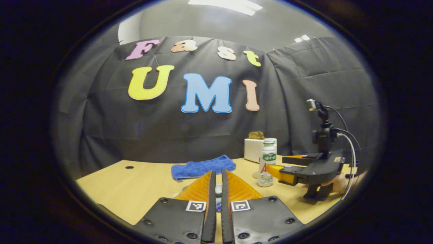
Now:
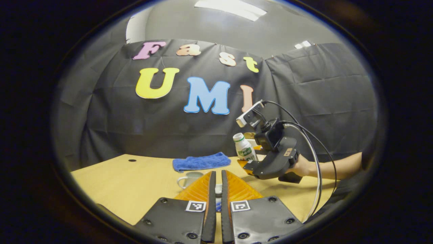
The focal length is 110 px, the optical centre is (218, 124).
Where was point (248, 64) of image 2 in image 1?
[249, 58]
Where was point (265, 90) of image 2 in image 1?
[269, 84]
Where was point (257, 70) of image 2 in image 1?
[259, 64]
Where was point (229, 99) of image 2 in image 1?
[231, 95]
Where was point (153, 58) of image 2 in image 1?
[146, 56]
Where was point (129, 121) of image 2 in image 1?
[124, 125]
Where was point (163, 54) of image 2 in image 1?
[156, 52]
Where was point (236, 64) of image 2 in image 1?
[237, 58]
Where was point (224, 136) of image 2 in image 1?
[228, 137]
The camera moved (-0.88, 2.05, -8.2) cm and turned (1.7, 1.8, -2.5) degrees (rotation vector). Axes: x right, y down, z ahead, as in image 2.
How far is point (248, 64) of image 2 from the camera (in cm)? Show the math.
In image 1: (249, 58)
Lens distortion: too large to triangulate
Estimated depth ≈ 102.3 cm
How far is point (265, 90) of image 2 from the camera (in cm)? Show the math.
In image 1: (269, 84)
Lens distortion: too large to triangulate
Estimated depth ≈ 102.0 cm
